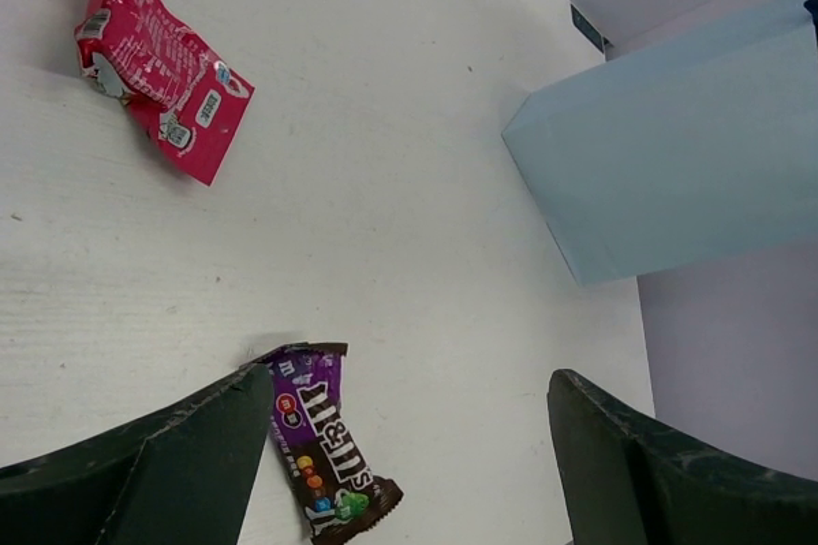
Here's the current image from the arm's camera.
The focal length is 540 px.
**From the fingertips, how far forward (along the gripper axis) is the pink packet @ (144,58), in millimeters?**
177mm

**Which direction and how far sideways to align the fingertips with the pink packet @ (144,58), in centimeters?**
13.3cm left

